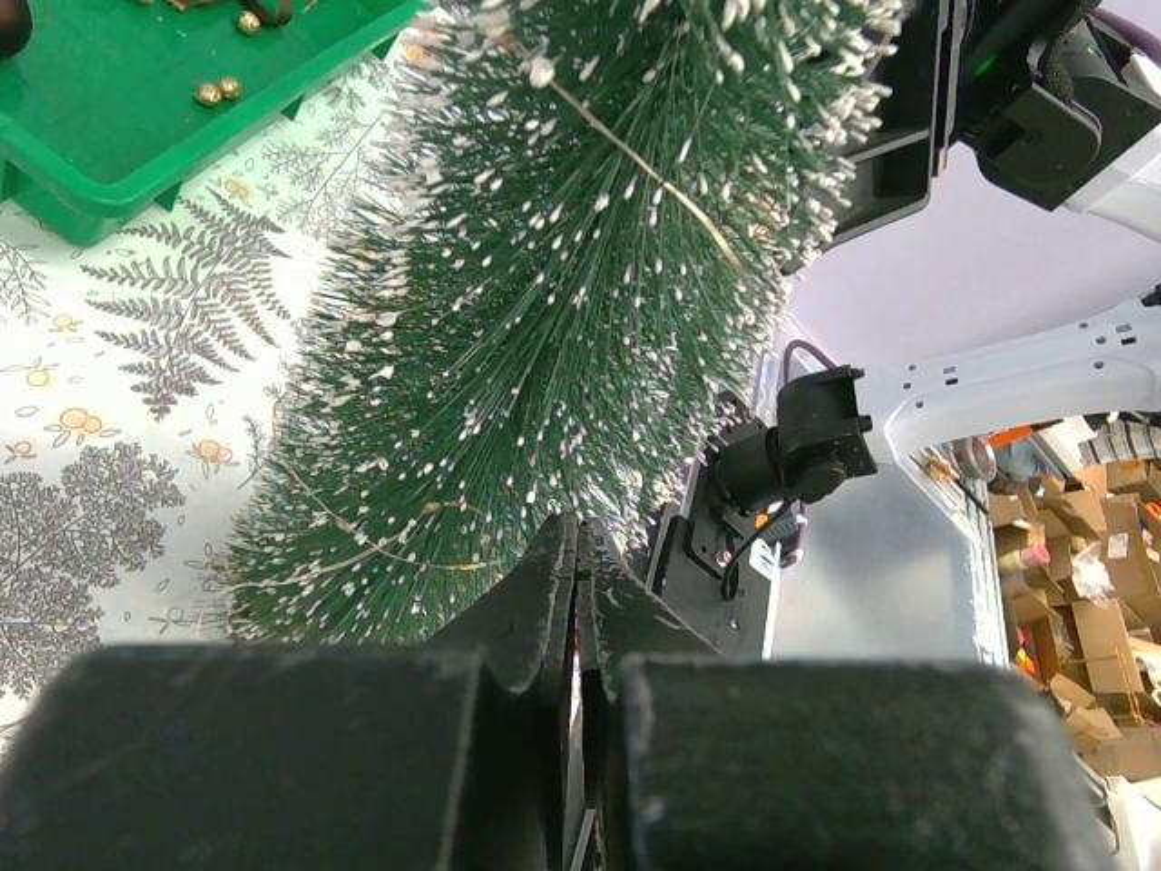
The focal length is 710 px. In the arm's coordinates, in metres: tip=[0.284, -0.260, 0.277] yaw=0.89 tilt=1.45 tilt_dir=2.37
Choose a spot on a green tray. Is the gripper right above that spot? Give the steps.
Green tray: pixel (106, 131)
Spot straight below the gripper: (431, 608)
Gap right in the image ≈ -0.146 m
Gap up in the image ≈ 0.293 m
Image right, in the arm's axes = (cos(yaw), sin(yaw)) = (cos(0.89), sin(0.89)) = (0.629, 0.777)
Image up, in the arm's axes = (-sin(yaw), cos(yaw)) = (-0.777, 0.629)
Move = gap right × image right + gap up × image up = -0.146 × (0.629, 0.777) + 0.293 × (-0.777, 0.629) = (-0.319, 0.071) m
Goal = tip + move = (0.284, -0.260) + (-0.319, 0.071) = (-0.035, -0.189) m
Distance to move = √((-0.319)² + 0.071²) = 0.327 m
Lined up (within 0.02 m)? 0.327 ≥ 0.02, so no
